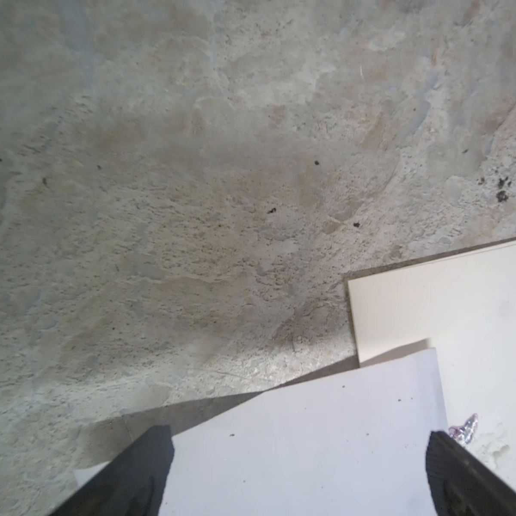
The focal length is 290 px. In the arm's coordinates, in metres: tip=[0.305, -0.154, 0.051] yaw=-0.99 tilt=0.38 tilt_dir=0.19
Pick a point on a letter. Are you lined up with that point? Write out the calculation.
Letter: at (329, 398)
Spot straight below the gripper: (282, 375)
Error right in the picture ≈ 0.022 m
Error up in the picture ≈ -0.010 m
Picture right, in the arm's axes = (cos(yaw), sin(yaw)) = (cos(-0.99), sin(-0.99)) = (0.549, -0.836)
Picture up, in the arm's axes = (-sin(yaw), cos(yaw)) = (0.836, 0.549)
Move = error right × picture right + error up × picture up = 0.022 × (0.549, -0.836) + (-0.010) × (0.836, 0.549) = (0.004, -0.024) m
Target = tip + move = (0.305, -0.154) + (0.004, -0.024) = (0.309, -0.178) m
Distance to move = √(0.004² + (-0.024)²) = 0.024 m
Lined up (within 0.02 m)? 0.024 ≥ 0.02, so no
